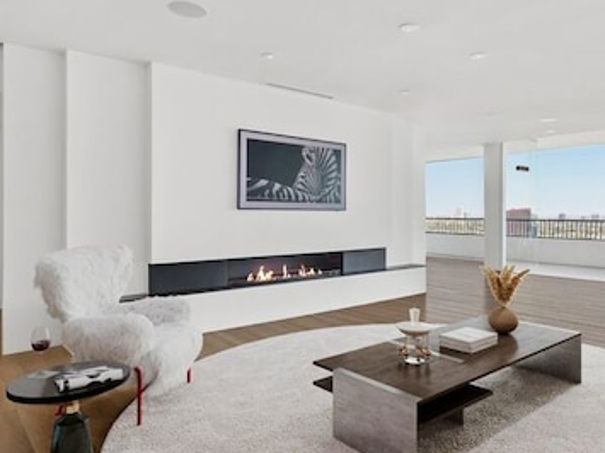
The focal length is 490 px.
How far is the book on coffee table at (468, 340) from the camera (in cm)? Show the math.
Endpoints: (438, 340), (498, 340)
Physical span ≈ 35.2 cm
Span in pixels = 498 - 438 = 60 px
Distance from the camera = focal length * physical span / span in pixels = 490 * 35.2 / 60 = 287.5 cm
